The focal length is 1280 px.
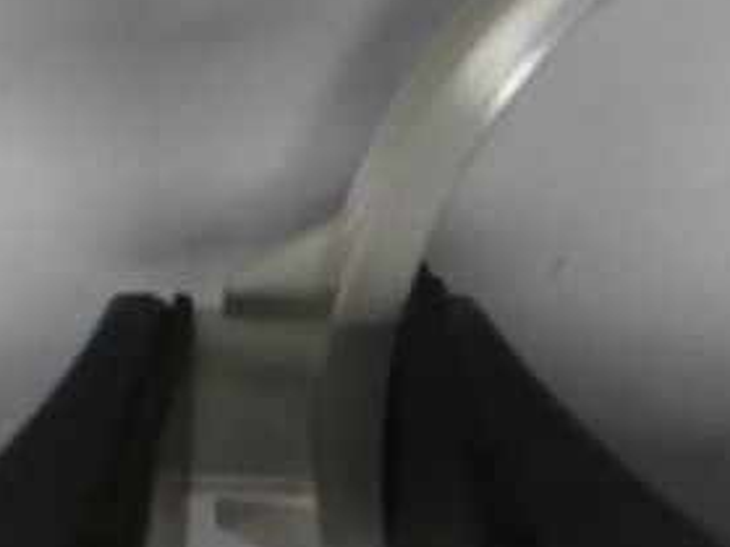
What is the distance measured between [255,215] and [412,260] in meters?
0.028

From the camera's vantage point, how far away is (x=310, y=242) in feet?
0.425

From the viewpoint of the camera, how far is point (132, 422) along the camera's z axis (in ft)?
0.320

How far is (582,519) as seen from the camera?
3.33 inches

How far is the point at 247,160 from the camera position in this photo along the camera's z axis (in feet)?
0.474

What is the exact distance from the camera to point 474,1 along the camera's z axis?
0.412ft

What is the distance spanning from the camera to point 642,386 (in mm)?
162

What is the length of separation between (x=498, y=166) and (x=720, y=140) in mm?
28

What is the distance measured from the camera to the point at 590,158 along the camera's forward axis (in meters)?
0.153

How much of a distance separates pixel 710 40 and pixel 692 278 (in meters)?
0.029

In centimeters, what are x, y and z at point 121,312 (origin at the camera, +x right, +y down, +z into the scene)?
(-2.2, 0.4, 11.8)

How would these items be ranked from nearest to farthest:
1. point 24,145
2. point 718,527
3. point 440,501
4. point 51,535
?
point 51,535, point 440,501, point 24,145, point 718,527

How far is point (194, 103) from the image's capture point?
0.142 m

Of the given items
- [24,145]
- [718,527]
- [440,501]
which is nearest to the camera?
[440,501]

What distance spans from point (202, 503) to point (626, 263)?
0.057 meters

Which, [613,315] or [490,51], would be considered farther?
[613,315]

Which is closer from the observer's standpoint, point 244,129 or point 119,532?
point 119,532

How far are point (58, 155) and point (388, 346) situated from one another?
44 mm

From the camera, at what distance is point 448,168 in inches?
4.85

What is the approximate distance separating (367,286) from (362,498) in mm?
21

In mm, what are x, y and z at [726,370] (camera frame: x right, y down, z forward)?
(44, 11, 163)

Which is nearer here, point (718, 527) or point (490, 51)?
point (490, 51)

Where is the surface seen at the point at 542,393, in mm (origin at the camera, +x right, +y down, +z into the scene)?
(14, 9, 106)
